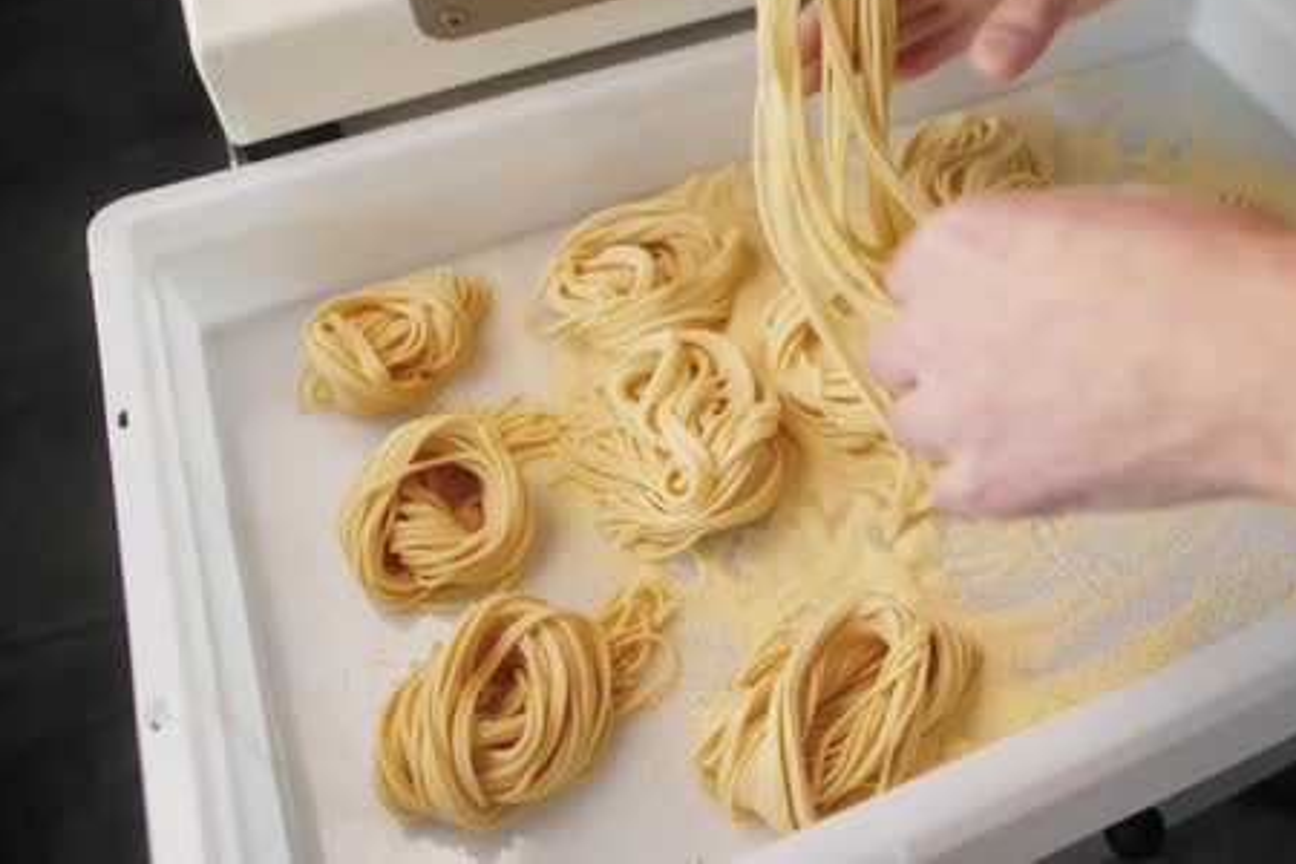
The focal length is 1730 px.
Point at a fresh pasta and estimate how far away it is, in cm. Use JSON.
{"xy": [519, 704], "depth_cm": 57.8}
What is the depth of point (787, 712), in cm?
55.6
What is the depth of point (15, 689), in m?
0.773
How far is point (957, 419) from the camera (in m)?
0.417
